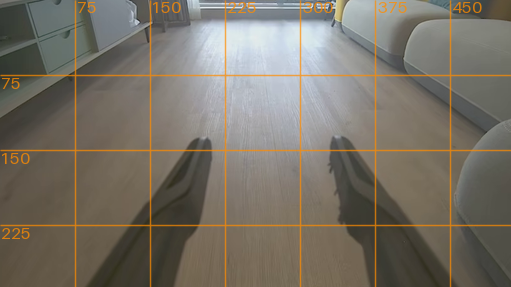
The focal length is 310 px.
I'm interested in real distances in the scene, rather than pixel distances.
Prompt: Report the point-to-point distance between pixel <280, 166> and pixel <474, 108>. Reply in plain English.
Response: Pixel <474, 108> lies at a distance from pixel <280, 166> of about 80.3 centimeters.

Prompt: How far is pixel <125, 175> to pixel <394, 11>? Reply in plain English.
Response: In the real scene, pixel <125, 175> and pixel <394, 11> are separated by 170.9 centimeters, point to point.

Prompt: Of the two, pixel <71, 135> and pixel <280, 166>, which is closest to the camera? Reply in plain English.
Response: Comparing how far pixel <71, 135> and pixel <280, 166> are from the camera, the nearer is pixel <280, 166>.

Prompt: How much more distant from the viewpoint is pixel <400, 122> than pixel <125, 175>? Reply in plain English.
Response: Pixel <400, 122> is more remote from the camera than pixel <125, 175> by 22.8 centimeters.

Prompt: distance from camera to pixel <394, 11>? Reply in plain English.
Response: The distance from the camera to pixel <394, 11> is 172.5 centimeters.

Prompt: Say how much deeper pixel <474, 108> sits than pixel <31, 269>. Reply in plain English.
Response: With pixel <31, 269> set to zero depth, pixel <474, 108> sits at 39.8 centimeters.

